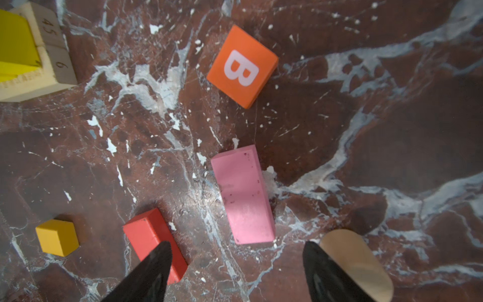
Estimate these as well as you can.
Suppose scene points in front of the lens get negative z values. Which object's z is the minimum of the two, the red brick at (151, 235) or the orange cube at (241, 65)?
the red brick
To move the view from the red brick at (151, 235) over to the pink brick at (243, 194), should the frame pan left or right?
right
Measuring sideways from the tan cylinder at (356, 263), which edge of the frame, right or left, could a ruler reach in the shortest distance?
right
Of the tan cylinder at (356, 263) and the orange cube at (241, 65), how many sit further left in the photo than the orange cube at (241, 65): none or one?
none
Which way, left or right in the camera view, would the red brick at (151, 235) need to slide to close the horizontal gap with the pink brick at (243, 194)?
right
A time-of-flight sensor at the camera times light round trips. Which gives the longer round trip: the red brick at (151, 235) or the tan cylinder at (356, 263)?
the red brick
